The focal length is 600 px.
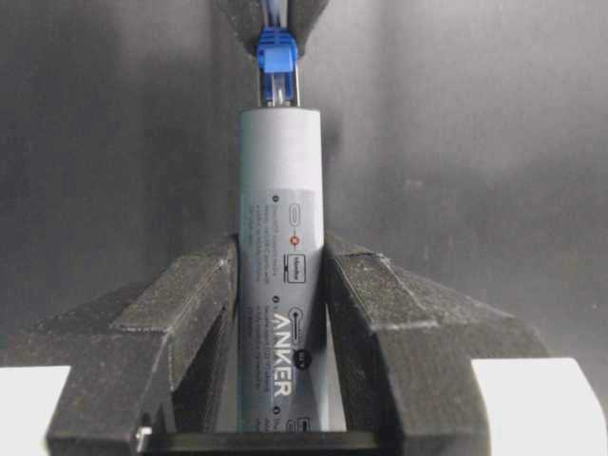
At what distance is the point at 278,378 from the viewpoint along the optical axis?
13.2 cm

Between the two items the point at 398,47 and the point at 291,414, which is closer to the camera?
the point at 291,414

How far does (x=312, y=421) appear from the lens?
133 millimetres

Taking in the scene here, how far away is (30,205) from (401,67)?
0.128 m

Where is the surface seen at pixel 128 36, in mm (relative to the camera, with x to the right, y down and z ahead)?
(-51, -59, 189)

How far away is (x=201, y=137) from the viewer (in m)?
0.191

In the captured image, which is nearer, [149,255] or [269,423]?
[269,423]

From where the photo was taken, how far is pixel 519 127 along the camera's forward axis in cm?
20.0

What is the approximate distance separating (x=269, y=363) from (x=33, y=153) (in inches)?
4.42

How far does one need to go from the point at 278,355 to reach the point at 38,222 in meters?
0.105

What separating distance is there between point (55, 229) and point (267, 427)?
104 millimetres

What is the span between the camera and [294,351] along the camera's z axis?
0.134 meters

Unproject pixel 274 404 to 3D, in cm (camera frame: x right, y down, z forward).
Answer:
(-0.4, 3.9, 13.2)

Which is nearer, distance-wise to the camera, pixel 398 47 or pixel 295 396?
pixel 295 396

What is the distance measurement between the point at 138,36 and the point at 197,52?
0.019 metres

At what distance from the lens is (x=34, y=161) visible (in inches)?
7.64

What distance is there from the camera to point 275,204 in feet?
0.460

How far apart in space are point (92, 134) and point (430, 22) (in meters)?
0.115

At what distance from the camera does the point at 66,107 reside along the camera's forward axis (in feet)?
0.633

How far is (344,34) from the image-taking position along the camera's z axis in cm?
19.3

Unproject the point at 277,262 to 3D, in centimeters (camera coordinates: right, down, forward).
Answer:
(-0.3, 0.9, 13.7)
